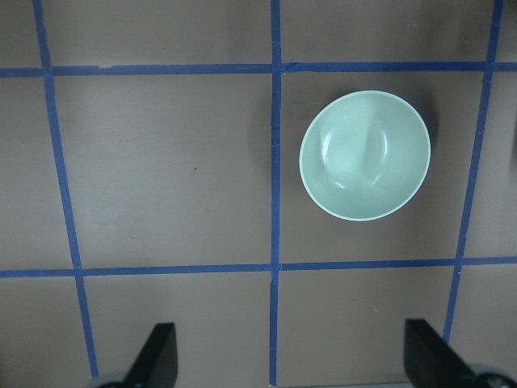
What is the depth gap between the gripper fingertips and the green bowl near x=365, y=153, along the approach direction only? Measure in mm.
Estimated 285 millimeters.
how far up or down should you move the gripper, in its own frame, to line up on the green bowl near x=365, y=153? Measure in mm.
Move the gripper 74 millimeters up.
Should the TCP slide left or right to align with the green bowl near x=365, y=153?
Right, no doubt.
